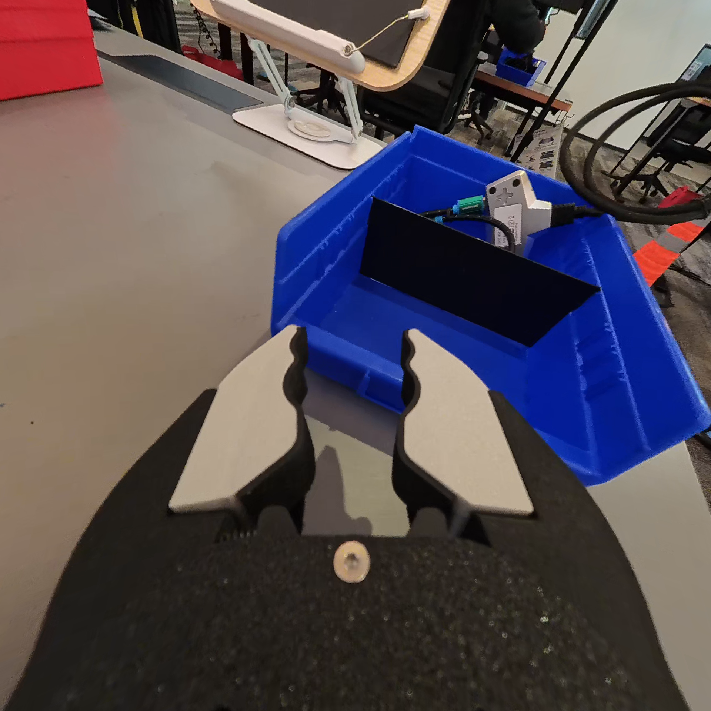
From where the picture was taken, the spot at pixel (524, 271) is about 24 centimetres away.
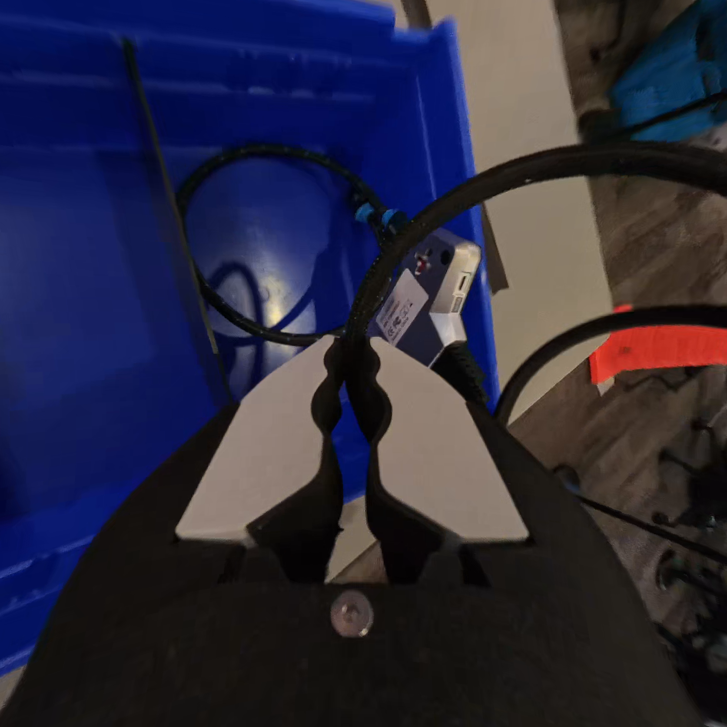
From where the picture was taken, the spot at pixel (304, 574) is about 18 centimetres away.
